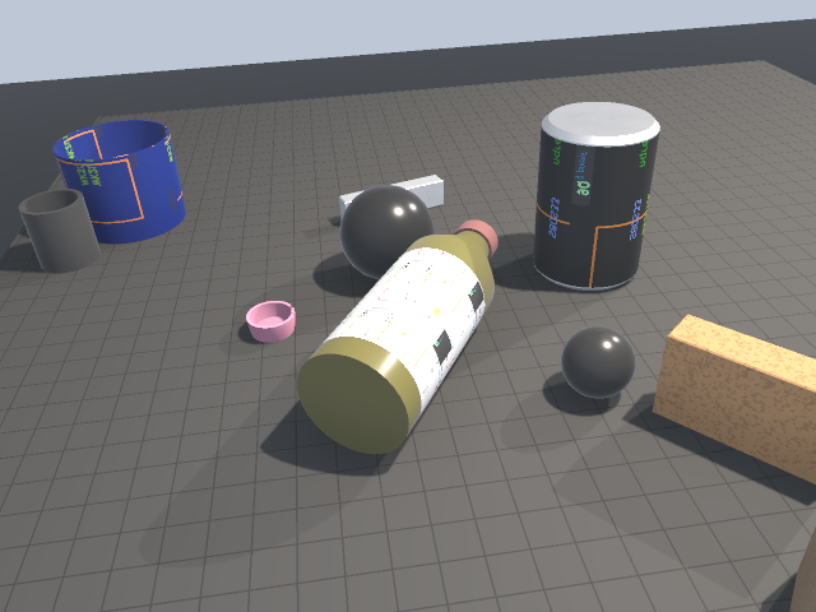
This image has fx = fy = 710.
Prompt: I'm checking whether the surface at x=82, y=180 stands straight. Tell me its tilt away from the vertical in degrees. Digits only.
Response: 1

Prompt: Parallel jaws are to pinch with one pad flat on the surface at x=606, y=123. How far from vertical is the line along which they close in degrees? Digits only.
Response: 0

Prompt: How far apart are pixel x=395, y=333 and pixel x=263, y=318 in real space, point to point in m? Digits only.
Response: 0.149

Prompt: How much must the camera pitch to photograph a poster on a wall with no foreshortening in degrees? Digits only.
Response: 34

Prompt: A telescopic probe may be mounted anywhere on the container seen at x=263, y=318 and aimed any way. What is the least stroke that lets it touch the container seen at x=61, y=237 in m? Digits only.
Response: 0.169

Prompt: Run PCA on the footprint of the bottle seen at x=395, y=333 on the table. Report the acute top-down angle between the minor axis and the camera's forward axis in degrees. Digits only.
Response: 66

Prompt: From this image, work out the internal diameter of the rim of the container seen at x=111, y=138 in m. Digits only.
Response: 0.087

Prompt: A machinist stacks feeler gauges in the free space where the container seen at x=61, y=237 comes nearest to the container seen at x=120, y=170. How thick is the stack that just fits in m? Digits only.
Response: 0.004

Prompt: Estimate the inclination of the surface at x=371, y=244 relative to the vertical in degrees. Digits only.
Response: 14

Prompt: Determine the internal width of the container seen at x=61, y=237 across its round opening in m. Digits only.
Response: 0.038

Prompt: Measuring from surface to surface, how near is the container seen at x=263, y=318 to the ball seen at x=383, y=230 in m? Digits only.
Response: 0.054

